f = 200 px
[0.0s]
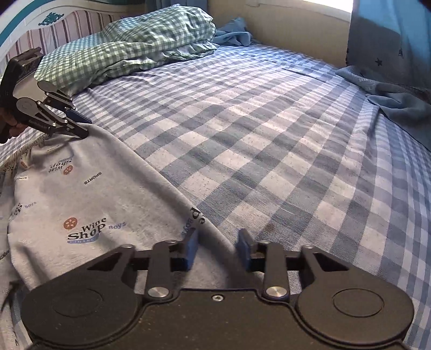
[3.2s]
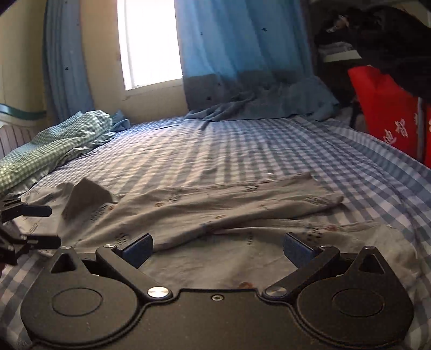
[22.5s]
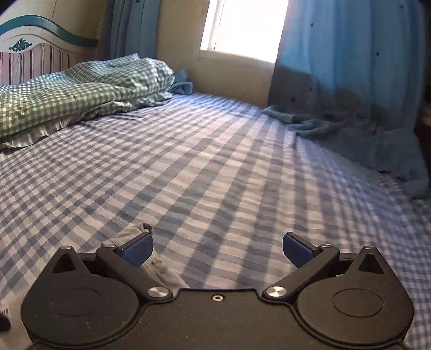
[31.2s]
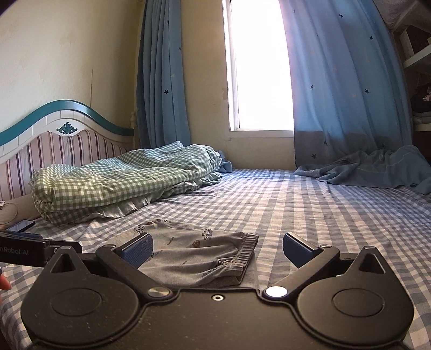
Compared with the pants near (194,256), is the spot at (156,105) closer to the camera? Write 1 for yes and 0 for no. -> 0
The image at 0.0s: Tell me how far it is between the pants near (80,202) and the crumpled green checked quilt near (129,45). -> ~50.5 centimeters
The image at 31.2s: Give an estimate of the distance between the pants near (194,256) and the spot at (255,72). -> About 146.2 centimeters, straight-line.
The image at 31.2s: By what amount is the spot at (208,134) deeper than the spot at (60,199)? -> by 106.0 centimeters
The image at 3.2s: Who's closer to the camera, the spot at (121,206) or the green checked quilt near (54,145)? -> the spot at (121,206)
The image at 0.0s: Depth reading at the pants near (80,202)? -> The pants near (80,202) sit about 16.9 centimeters away.
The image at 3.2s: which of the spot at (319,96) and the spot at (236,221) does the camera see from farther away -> The spot at (319,96) is more distant.
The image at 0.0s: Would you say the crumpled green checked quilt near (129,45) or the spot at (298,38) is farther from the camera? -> The spot at (298,38) is further.
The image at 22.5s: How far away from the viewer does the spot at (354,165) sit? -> I'd say 61.4 centimeters.
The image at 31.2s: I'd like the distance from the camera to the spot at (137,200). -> The spot at (137,200) sits about 68.3 centimeters away.
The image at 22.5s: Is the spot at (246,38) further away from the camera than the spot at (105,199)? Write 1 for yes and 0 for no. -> 1
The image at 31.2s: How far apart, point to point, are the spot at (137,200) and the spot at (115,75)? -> approx 135.9 centimeters
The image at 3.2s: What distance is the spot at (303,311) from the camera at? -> 4.5 centimeters.
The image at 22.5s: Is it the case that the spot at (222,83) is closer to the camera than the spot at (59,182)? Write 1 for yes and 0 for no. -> 0
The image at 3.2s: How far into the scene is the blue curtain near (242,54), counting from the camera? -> It's roughly 116.4 centimeters from the lens.
